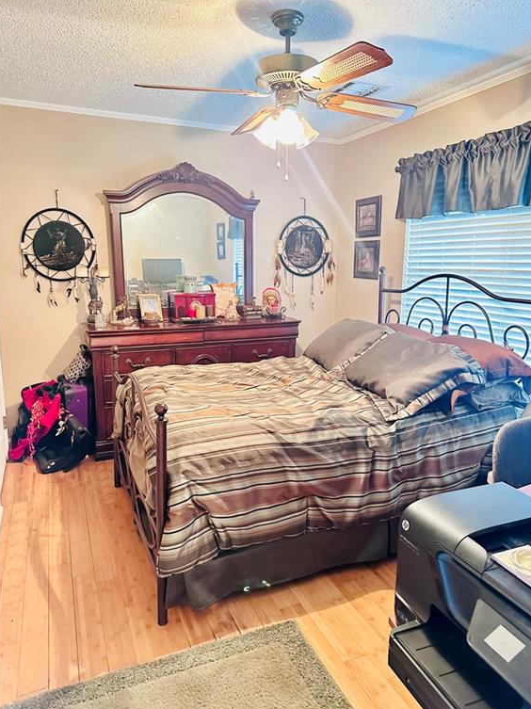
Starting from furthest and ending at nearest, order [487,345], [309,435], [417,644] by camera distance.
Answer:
[487,345]
[309,435]
[417,644]

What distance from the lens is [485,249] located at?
3.06 metres

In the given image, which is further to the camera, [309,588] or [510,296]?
[510,296]

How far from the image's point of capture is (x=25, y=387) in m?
3.76

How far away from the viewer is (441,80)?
119 inches

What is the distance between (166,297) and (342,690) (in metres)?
3.08

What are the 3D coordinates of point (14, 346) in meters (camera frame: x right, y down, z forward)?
(-1.92, -0.06, 3.69)

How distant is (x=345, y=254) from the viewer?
4.60 metres

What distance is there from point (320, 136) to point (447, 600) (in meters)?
4.10

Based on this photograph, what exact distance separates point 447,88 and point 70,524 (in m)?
3.58

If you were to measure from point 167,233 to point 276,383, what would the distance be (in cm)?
179

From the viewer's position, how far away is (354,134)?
427cm

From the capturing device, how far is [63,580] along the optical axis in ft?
7.43

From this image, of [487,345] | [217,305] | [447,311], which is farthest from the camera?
[217,305]

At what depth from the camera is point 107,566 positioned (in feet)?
7.77

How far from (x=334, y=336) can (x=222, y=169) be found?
1.89 m

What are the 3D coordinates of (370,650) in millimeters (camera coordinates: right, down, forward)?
(406, 1144, 1871)

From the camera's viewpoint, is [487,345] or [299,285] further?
[299,285]

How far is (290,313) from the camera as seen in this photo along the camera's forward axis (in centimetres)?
463

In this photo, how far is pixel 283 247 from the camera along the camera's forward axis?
14.7 feet

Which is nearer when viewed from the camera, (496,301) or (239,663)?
(239,663)

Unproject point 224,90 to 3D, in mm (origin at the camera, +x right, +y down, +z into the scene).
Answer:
(-187, -1202, 2196)

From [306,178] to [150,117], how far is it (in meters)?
1.49
